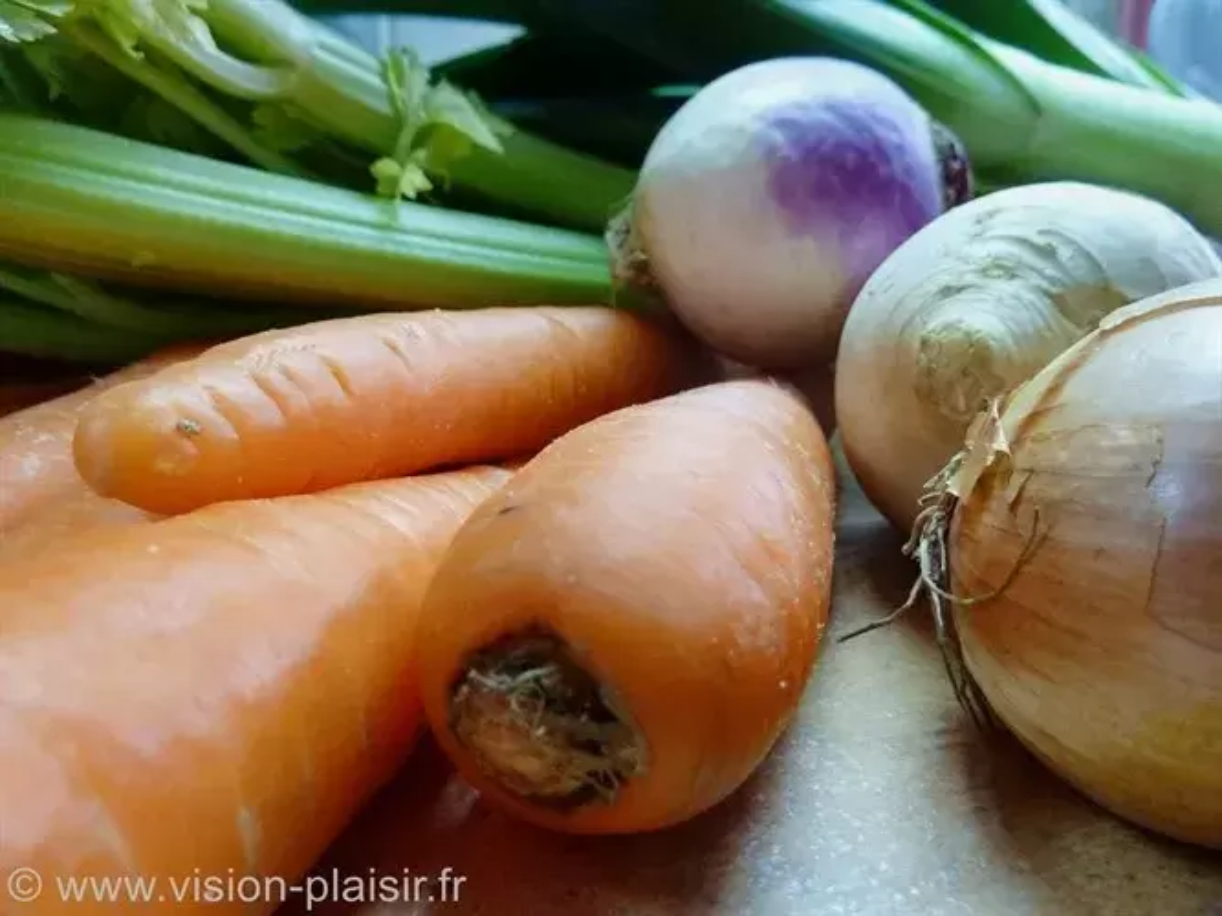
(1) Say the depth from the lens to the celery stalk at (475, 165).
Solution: 0.461 metres
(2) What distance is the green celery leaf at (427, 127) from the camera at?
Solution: 0.451 metres
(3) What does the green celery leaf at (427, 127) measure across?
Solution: 0.032 metres
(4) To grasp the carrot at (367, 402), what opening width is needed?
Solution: 0.031 metres
